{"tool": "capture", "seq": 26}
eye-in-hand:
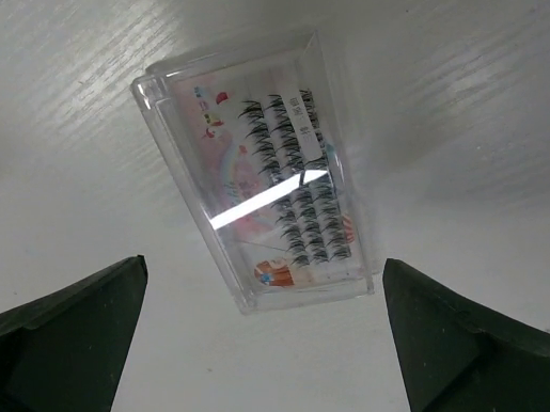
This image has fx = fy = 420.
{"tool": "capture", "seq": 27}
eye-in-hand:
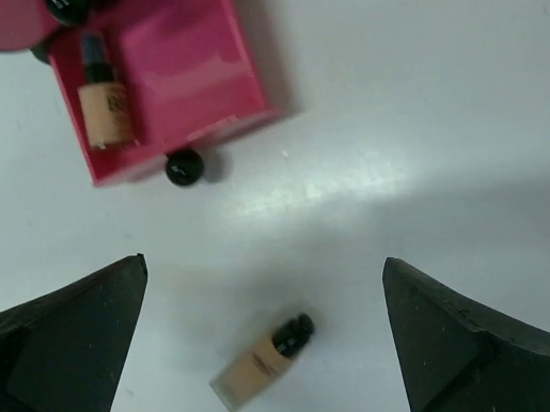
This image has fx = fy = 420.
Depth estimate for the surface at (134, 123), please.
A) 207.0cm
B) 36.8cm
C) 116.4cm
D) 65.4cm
B)
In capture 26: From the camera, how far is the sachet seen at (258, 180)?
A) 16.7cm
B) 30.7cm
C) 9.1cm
A)
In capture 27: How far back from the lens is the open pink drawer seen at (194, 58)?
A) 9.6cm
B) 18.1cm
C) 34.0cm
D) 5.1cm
C)
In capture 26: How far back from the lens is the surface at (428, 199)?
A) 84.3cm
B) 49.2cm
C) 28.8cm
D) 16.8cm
D)
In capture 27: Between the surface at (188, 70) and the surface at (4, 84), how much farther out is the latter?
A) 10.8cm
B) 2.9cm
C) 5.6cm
A)
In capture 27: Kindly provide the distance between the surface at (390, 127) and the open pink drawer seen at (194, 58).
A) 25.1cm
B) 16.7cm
B)
